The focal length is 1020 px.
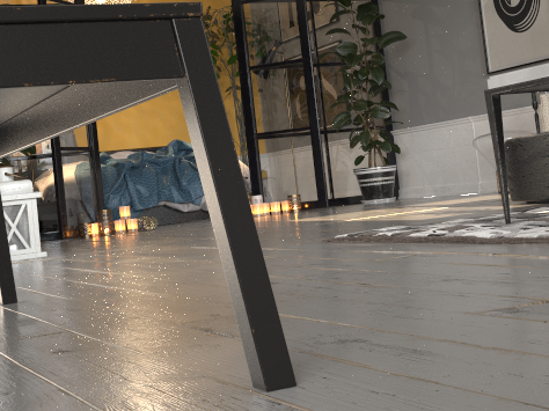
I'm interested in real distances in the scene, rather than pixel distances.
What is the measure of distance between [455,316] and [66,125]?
757 millimetres

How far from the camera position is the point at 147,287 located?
8.83 feet

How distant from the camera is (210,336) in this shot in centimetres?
168

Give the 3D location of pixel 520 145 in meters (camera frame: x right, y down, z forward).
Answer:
(1.22, -0.30, 5.06)

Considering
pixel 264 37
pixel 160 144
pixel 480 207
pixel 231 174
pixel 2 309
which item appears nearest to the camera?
pixel 231 174

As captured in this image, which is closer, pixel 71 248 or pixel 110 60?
pixel 110 60

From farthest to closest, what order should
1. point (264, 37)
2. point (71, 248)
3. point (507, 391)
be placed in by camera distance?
point (264, 37), point (71, 248), point (507, 391)

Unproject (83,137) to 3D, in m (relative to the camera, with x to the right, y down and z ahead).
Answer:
(-1.44, -0.52, 7.71)

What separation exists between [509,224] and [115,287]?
4.34 feet

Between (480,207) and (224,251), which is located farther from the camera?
(480,207)

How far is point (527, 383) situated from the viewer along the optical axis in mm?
1066

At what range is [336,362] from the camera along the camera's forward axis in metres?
1.30

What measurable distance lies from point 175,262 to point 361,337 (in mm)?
2261

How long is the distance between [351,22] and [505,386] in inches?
316

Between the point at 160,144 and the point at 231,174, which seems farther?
the point at 160,144

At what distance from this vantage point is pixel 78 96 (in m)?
1.72

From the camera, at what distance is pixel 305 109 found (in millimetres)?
8249

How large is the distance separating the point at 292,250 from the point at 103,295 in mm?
1084

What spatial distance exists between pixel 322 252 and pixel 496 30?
4.69m

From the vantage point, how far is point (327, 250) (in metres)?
3.39

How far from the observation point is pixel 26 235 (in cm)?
512

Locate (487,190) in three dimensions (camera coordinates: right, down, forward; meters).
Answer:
(1.62, -0.12, 7.86)

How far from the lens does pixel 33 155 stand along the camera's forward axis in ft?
25.2
